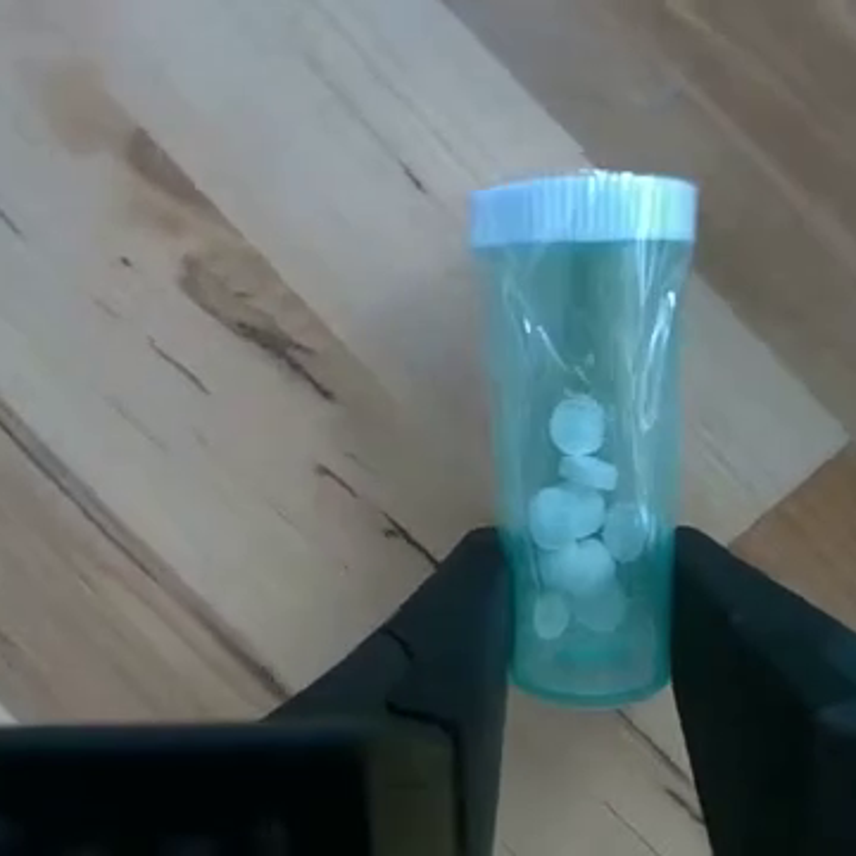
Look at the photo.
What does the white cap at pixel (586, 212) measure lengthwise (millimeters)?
Roughly 27 mm.

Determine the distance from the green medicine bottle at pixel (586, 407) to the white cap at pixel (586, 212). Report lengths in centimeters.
They're about 2.3 cm apart.

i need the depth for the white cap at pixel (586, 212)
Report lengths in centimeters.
I'd estimate 8.7 cm.

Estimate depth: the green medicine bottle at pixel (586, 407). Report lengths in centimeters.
Roughly 9.3 cm from the viewpoint.

